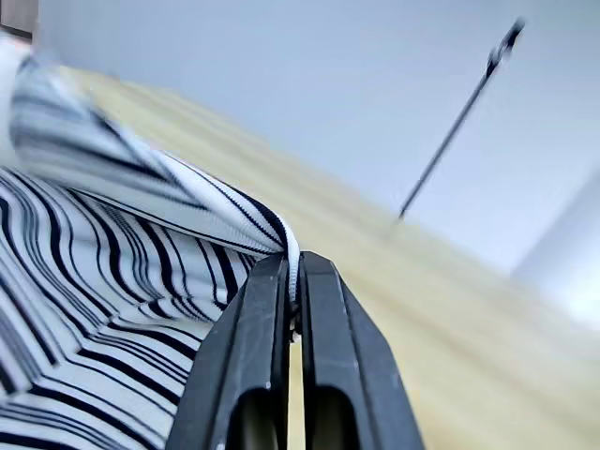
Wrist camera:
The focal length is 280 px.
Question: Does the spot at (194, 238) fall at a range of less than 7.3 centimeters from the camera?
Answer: no

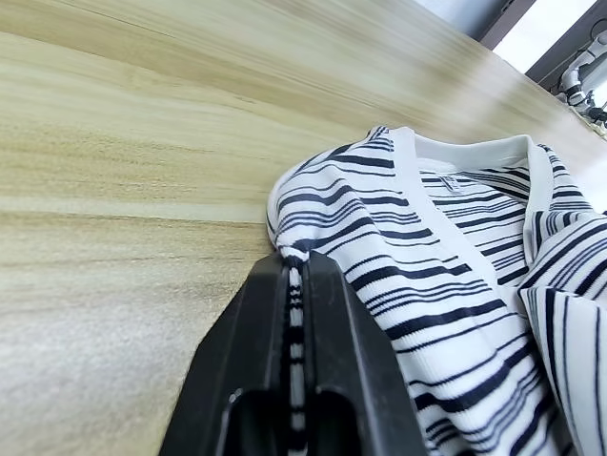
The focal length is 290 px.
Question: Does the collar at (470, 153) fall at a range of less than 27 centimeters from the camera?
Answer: yes

